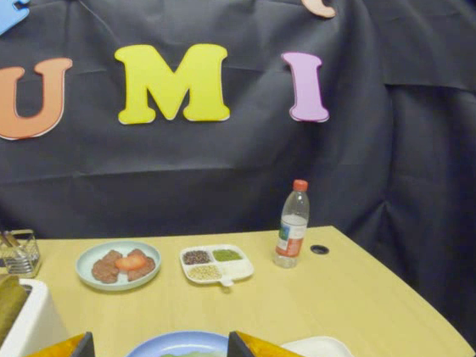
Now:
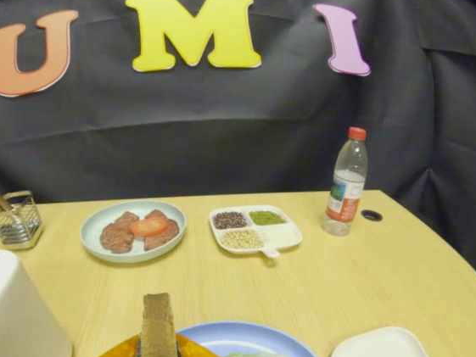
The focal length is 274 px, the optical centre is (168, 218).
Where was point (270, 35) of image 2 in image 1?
[239, 86]
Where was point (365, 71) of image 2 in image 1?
[323, 117]
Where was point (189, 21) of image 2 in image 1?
[169, 76]
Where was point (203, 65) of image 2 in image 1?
[179, 119]
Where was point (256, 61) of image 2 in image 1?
[225, 114]
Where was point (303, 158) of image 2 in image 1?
[264, 201]
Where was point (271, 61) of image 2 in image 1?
[239, 113]
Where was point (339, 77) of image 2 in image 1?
[299, 124]
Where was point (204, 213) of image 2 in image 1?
[175, 251]
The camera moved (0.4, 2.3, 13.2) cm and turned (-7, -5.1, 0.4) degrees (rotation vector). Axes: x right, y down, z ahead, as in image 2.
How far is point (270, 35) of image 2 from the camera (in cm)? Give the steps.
In image 1: (239, 86)
Lens distortion: too large to triangulate
Depth ≈ 56.3 cm
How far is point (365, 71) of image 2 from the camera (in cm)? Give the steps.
In image 1: (323, 117)
Lens distortion: too large to triangulate
Depth ≈ 56.4 cm
